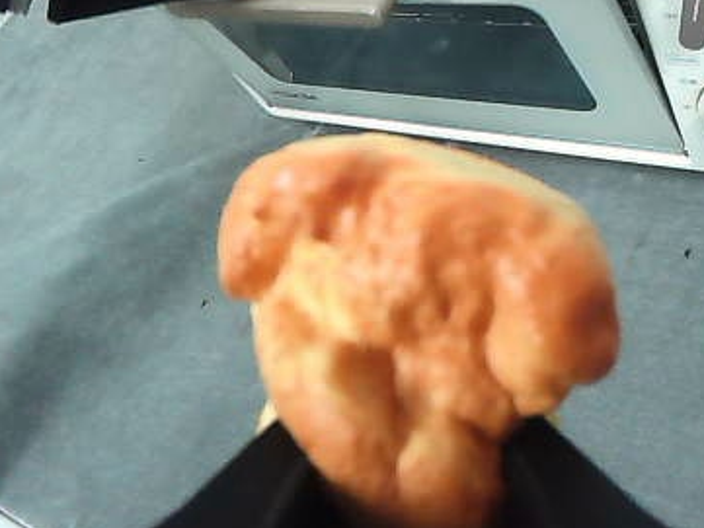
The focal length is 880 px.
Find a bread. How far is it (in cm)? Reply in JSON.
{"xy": [418, 316], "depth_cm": 8.9}
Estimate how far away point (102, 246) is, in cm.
64.5
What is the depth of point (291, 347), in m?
0.093
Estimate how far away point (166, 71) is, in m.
0.747
